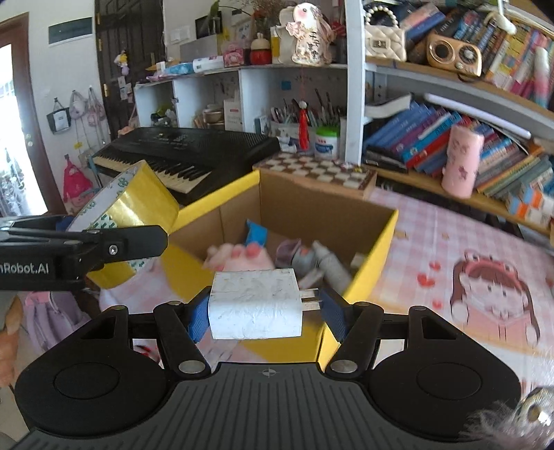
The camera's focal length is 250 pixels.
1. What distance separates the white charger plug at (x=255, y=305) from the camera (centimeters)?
The camera depth at the white charger plug at (x=255, y=305) is 10.9 centimeters.
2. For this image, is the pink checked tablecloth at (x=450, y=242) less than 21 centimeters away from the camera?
No.
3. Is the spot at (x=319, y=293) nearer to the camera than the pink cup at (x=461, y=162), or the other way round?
From the camera's viewpoint, the closer of the pink cup at (x=461, y=162) and the spot at (x=319, y=293) is the spot at (x=319, y=293).
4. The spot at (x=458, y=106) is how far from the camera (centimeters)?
Seen from the camera, the spot at (x=458, y=106) lies at a depth of 43.4 centimeters.
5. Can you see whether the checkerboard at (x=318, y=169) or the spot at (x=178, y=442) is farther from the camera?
Looking at the checkerboard at (x=318, y=169) and the spot at (x=178, y=442), the one further back is the checkerboard at (x=318, y=169).
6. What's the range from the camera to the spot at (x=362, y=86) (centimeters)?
Relative to the camera, the spot at (x=362, y=86) sits at a depth of 50.9 centimeters.
